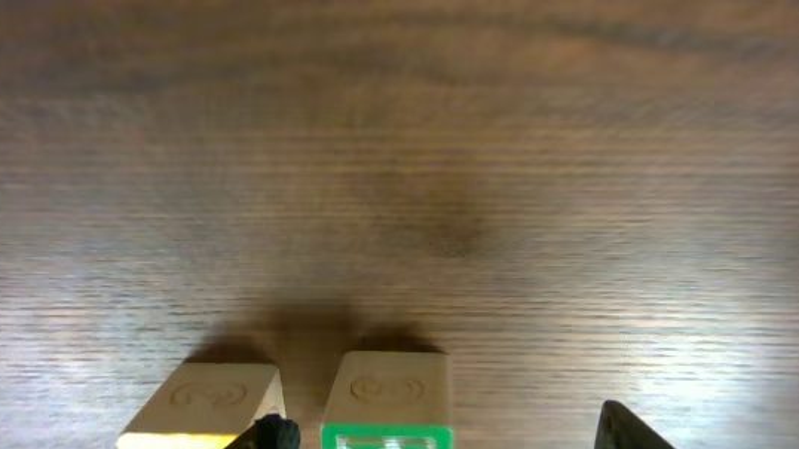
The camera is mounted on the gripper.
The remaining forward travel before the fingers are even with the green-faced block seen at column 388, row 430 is 1.2 centimetres.
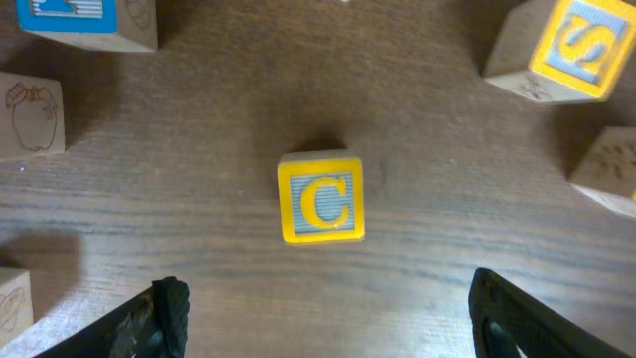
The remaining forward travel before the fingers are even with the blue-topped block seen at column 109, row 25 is 4.4 centimetres.
